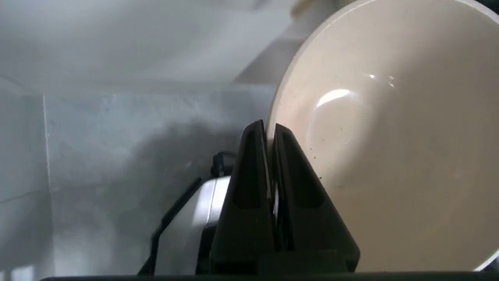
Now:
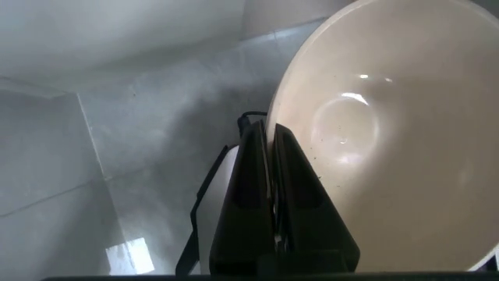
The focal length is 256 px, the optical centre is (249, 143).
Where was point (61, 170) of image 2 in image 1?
[13, 175]
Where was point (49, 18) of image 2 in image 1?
[91, 42]
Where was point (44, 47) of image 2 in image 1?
[62, 58]
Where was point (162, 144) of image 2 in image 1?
[124, 163]
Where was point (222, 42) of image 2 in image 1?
[212, 85]
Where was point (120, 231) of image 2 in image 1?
[52, 250]
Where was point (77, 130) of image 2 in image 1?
[35, 133]
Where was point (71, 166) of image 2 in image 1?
[22, 171]
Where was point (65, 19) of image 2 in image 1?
[103, 45]
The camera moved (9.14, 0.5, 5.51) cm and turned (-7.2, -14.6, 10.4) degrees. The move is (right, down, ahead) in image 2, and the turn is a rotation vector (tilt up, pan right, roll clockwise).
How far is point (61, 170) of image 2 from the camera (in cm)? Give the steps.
Same point in image 1: (13, 175)
Lens distortion: small
With the camera's turn undone = (13, 175) rotated by (7.2, 14.6, -10.4) degrees = (119, 169)
Parallax in x = 119 - 61 = 58 px
Pixels from centre = 119 - 249 = -130 px
Depth = (focal length × move right - pixels from centre × move ahead) / parallax = (256 × 9.14 - (-130) × 5.51) / 58 = (2339.84 - (-716.3)) / 58 = 3056.14 / 58 = 52.7 cm
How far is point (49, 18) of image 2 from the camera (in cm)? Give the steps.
Same point in image 1: (91, 42)
Lens distortion: small
With the camera's turn undone = (91, 42) rotated by (7.2, 14.6, -10.4) degrees = (148, 41)
Parallax in x = 148 - 49 = 99 px
Pixels from centre = 148 - 249 = -101 px
Depth = (focal length × move right - pixels from centre × move ahead) / parallax = (256 × 9.14 - (-101) × 5.51) / 99 = (2339.84 - (-556.51)) / 99 = 2896.35 / 99 = 29.3 cm
